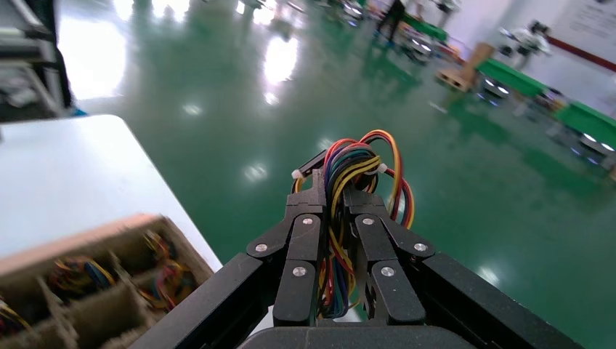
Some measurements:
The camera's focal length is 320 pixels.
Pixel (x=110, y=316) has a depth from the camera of 478mm.
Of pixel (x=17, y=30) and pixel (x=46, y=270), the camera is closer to pixel (x=46, y=270).
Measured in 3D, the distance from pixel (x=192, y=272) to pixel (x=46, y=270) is 207mm.
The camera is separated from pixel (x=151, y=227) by 563mm.
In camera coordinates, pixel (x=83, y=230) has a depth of 753mm.
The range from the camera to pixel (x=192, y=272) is 534mm.
